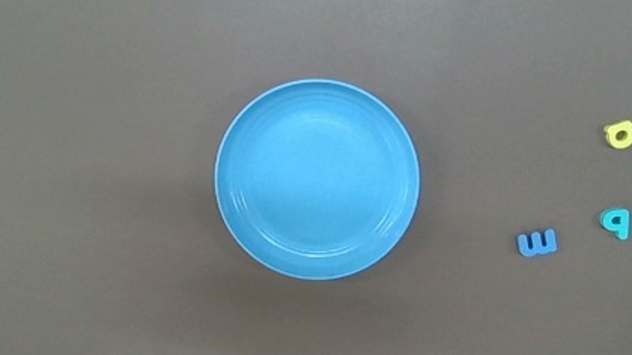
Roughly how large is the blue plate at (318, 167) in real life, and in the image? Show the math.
True span: about 19.7 cm
Edge pixels: (215, 179), (419, 179)
Span in pixels = 419 - 215 = 204 px
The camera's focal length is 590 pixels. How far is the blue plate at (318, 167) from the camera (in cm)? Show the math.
Depth = focal length * true span / span in pixels = 590 * 19.7 / 204 = 57.0 cm
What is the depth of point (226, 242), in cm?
61.0
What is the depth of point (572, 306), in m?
0.61
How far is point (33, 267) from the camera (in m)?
0.63
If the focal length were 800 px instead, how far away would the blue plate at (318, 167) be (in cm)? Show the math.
Depth = focal length * true span / span in pixels = 800 * 19.7 / 204 = 77.3 cm
